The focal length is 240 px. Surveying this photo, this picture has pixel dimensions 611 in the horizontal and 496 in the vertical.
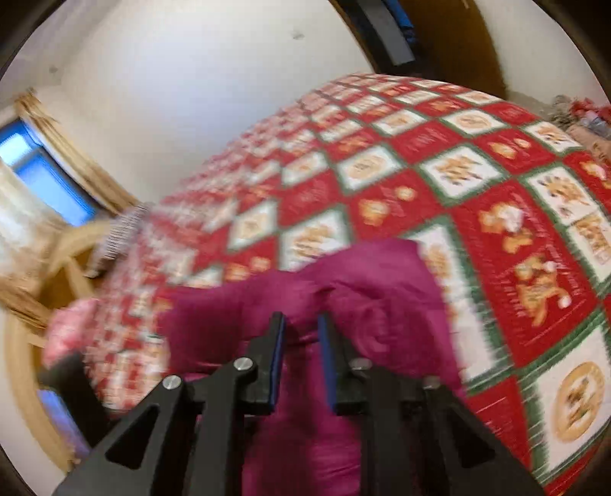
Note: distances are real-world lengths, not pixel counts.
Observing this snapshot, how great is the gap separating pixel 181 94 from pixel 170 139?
1.210ft

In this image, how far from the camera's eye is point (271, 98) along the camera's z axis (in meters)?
1.386

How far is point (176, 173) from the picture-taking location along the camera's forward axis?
165.6 centimetres

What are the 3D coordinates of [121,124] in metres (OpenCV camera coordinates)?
(-1.369, -1.039, 1.192)

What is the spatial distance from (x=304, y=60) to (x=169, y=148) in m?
1.214

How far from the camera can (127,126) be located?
1227mm

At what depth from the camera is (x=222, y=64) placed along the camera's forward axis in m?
1.137

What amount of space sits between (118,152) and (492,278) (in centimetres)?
218.9

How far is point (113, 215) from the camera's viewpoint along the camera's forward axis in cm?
141.0

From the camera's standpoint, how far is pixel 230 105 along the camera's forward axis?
1.374 m

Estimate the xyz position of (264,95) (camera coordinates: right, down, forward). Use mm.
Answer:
(-242, -1167, 1362)

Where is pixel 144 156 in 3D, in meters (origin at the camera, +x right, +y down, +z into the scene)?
(-1.247, -0.832, 1.455)

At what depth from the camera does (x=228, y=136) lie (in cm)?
153.7

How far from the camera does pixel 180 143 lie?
148.6 cm

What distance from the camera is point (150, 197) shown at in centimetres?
172.8
